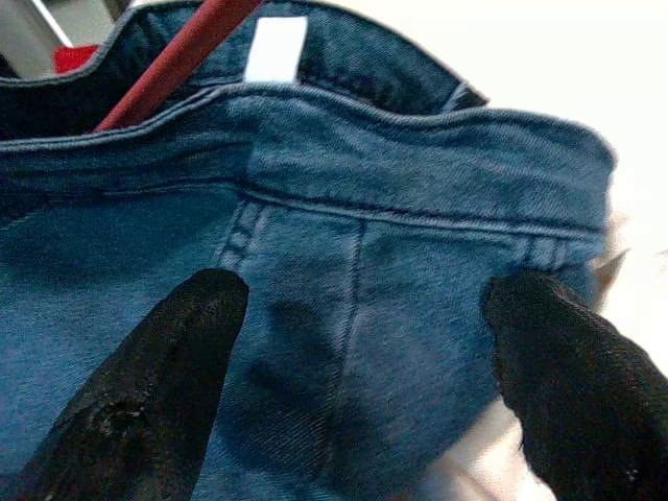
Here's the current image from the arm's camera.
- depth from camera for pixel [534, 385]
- 0.076 metres
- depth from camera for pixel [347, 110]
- 0.116 metres
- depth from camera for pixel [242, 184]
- 0.128 metres
